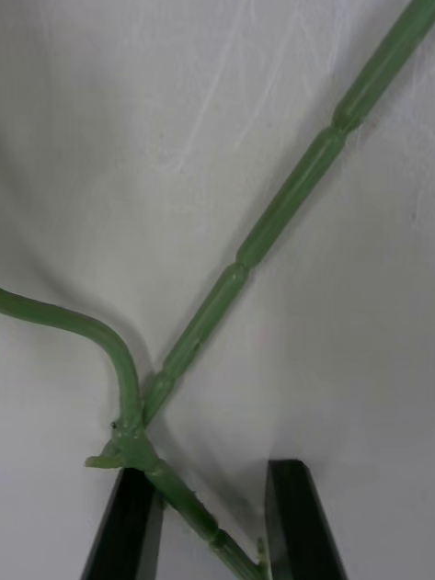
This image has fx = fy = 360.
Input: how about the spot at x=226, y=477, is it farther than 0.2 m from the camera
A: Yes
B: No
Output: B: No
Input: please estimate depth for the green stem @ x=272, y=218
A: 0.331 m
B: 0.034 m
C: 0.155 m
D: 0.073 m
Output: D: 0.073 m
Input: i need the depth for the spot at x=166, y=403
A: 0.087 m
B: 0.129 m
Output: A: 0.087 m
